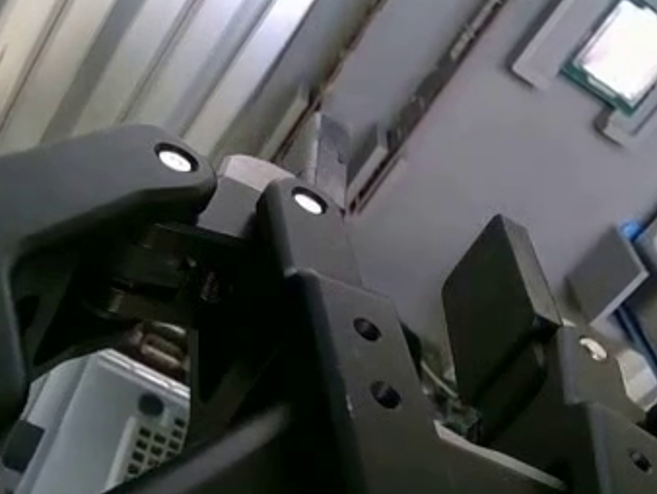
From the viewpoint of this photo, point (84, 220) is 3.4 inches away.
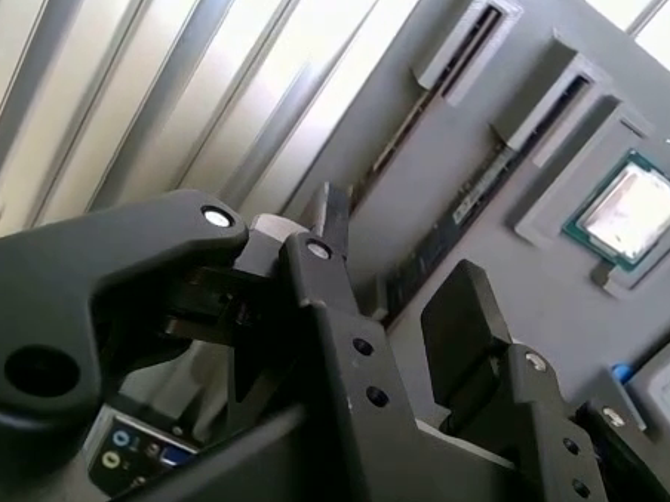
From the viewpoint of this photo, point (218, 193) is 9.1 inches away.
